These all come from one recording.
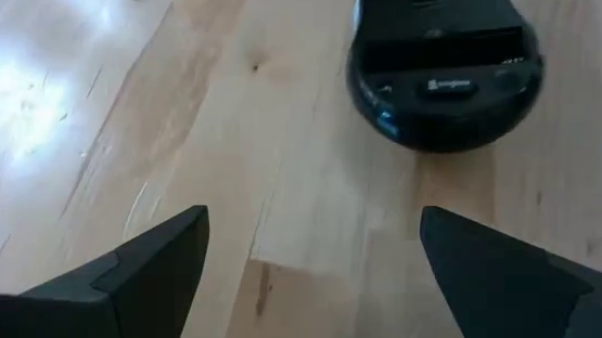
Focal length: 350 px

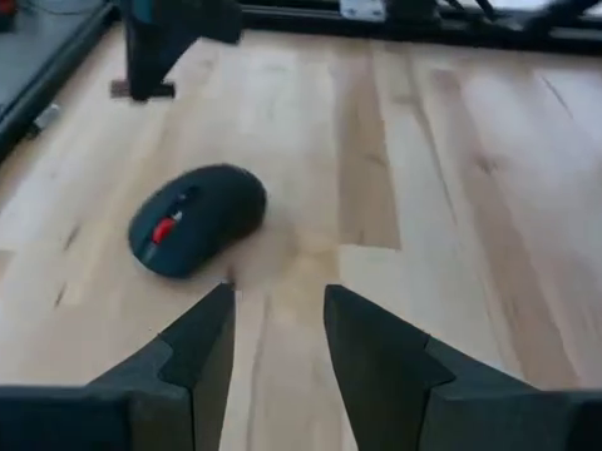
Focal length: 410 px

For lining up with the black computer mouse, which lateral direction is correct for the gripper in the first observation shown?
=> right
